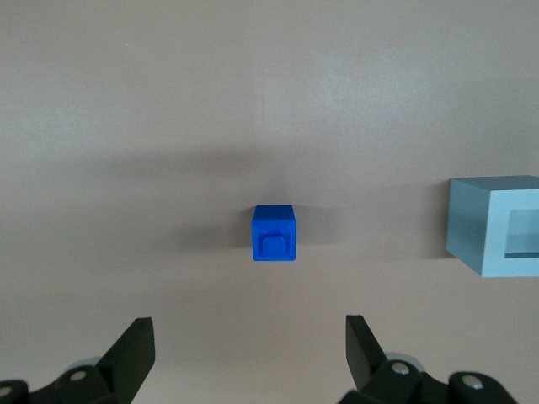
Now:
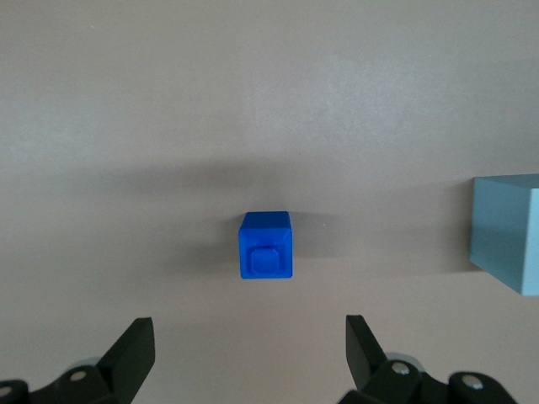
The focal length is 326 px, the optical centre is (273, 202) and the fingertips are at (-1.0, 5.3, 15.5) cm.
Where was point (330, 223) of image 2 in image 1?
[328, 215]
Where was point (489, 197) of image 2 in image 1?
[462, 196]
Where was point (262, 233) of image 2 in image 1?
[271, 223]
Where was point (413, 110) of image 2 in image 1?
[400, 121]
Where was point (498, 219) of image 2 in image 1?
[467, 215]
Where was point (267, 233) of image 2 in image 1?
[275, 223]
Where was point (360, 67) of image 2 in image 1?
[356, 83]
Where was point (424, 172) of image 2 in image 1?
[408, 174]
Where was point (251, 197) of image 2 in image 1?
[260, 191]
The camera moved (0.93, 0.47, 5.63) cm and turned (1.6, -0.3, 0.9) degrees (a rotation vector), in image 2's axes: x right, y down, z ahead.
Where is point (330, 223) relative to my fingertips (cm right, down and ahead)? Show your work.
In image 1: (328, 215)
Lens distortion: small
Without the rotation = (328, 215) rotated by (-1.6, 0.3, -0.9) degrees = (330, 223)
Parallax in x = 330 - 330 = 0 px, too small to triangulate
Depth ≈ 33.8 cm
Right of the camera = (x - centre x) · depth / focal length = (330 - 273) · 33.8 / 326 = 5.9 cm
Down from the camera = (y - centre y) · depth / focal length = (223 - 202) · 33.8 / 326 = 2.2 cm
Offset = (right, down, depth) - fingertips = (5.9, 2.2, 33.8) - (-1.0, 5.3, 15.5) = (6.9, -3.1, 18.3) cm
Between the fingers? no
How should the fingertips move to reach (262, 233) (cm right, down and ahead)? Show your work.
In image 1: (271, 223)
Lens distortion: small
Without the rotation = (271, 223) rotated by (-1.6, 0.3, -0.9) degrees = (273, 232)
Parallax in x = 273 - 262 = 11 px
Pixels from centre = 273 - 273 = 0 px
Depth = (focal length · move right - pixels from centre · move ahead) / parallax = (326 · 0.93 - 0 · 5.63) / 11 = (303.18 - 0) / 11 = 303.18 / 11 = 27.6 cm
Right of the camera = (x - centre x) · depth / focal length = (262 - 273) · 27.6 / 326 = -0.9 cm
Down from the camera = (y - centre y) · depth / focal length = (233 - 202) · 27.6 / 326 = 2.6 cm
Offset = (right, down, depth) - fingertips = (-0.9, 2.6, 27.6) - (-1.0, 5.3, 15.5) = (0.1, -2.7, 12.1) cm
Between the fingers? no
